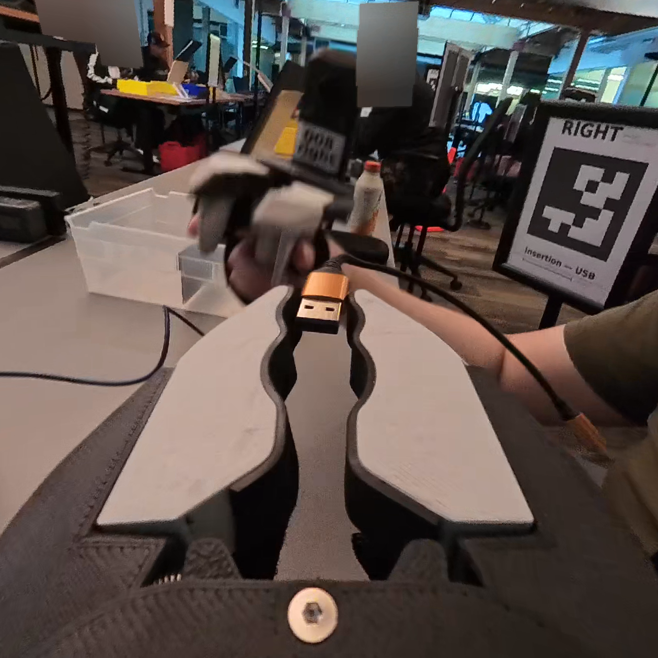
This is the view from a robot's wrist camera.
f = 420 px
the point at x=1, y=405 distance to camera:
36 cm
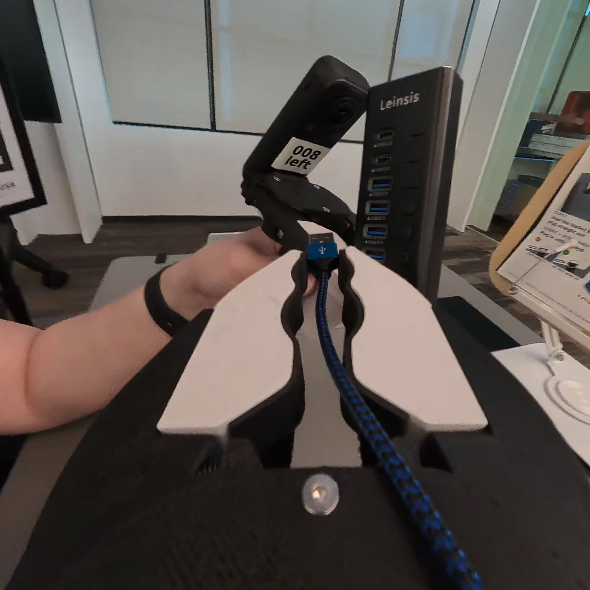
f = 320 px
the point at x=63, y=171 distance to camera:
228 cm
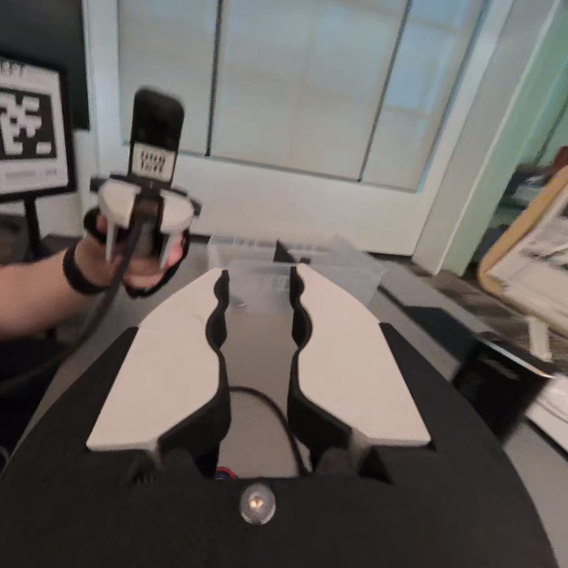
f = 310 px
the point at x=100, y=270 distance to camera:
32 cm
